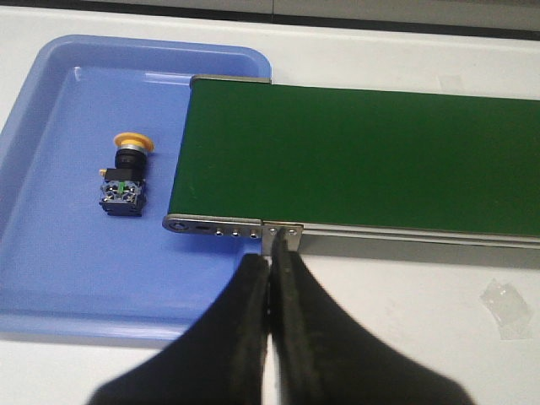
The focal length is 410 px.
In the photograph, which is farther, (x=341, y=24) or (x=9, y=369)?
(x=341, y=24)

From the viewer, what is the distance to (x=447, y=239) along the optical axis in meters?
0.337

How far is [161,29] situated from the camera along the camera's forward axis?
1.761ft

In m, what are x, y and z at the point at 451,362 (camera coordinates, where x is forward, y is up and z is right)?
(0.351, -0.148, 0.151)

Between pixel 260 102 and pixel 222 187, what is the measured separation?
10.1 cm

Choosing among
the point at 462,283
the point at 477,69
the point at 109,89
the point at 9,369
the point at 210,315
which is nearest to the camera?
the point at 210,315

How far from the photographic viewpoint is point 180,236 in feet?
1.290

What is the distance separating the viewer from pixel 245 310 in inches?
3.11

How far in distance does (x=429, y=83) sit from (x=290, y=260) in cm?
47.3

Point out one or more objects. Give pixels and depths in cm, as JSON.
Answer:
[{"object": "green conveyor belt", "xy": [354, 155], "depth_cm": 37.2}, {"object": "blue tray", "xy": [51, 270], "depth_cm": 37.0}, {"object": "button", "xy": [125, 173], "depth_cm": 38.9}]

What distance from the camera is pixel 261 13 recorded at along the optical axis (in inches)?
21.95

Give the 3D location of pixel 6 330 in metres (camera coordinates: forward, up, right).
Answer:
(0.318, -0.110, -0.200)

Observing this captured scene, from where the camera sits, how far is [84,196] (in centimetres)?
41.2

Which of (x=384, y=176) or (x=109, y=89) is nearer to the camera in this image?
(x=384, y=176)

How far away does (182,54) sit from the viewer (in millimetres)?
484

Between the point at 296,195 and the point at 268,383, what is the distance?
0.156 m

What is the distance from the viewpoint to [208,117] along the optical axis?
38.6 centimetres

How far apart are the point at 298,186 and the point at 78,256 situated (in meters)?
0.208
